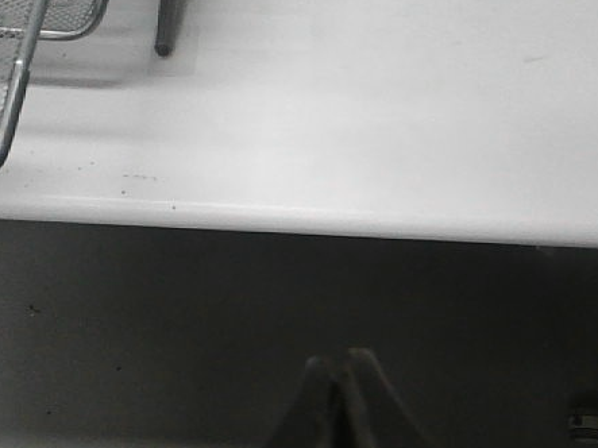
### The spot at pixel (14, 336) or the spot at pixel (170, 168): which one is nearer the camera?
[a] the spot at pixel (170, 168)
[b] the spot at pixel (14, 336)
a

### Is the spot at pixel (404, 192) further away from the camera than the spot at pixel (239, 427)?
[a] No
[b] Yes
a

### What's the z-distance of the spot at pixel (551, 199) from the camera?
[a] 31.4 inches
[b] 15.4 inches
b

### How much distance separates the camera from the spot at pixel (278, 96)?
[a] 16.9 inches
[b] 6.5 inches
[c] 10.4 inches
a

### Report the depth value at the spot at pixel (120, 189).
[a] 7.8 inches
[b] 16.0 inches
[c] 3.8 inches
b

